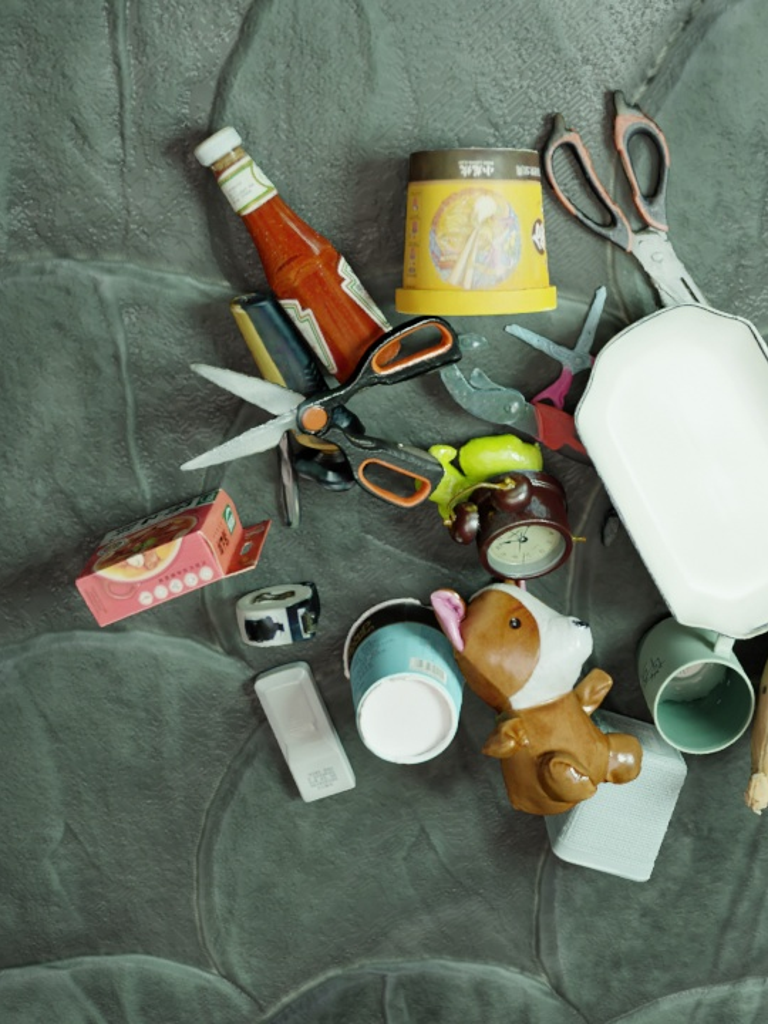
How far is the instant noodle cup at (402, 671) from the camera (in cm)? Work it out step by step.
Endpoints: (402, 598), (402, 765)
Physical size ≈ 13.6 cm
Size in the image = 765 - 598 = 167 px
Focal length ≈ 1310 px
Distance from the camera = focal length × physical size / size in the image = 1310 × 13.6 / 167 = 106.7 cm
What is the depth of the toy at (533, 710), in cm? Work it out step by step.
Endpoints: (490, 584), (585, 801)
Physical size ≈ 18.8 cm
Size in the image = √((585 - 490)² + (801 - 584)²) = 237 px
Distance from the camera = focal length × physical size / size in the image = 1310 × 18.8 / 237 = 103.9 cm
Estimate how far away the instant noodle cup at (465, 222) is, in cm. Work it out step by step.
Endpoints: (475, 148), (475, 316)
Physical size ≈ 12.2 cm
Size in the image = 316 - 148 = 168 px
Distance from the camera = focal length × physical size / size in the image = 1310 × 12.2 / 168 = 95.1 cm
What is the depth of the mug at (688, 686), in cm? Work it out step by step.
Endpoints: (695, 628), (695, 754)
Physical size ≈ 10.5 cm
Size in the image = 754 - 628 = 126 px
Distance from the camera = focal length × physical size / size in the image = 1310 × 10.5 / 126 = 109.2 cm
